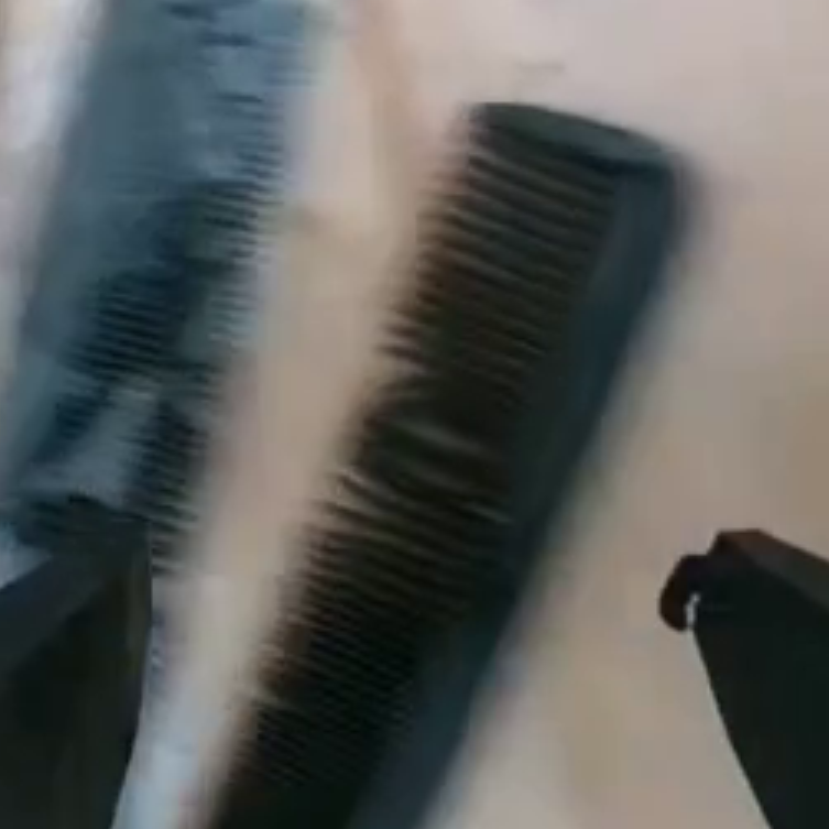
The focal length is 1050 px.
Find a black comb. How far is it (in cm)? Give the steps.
Pixel: (549, 239)
Endpoints: (321, 519), (519, 602)
Span in the image = √((519 − 321)² + (602 − 519)²) = 215 px
Real span ≈ 3.1 cm
Distance = focal length × real span / span in the image = 1050 × 3.1 / 215 = 15.1 cm
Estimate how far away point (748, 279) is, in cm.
13.6
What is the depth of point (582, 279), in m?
0.140
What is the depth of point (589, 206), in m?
0.138
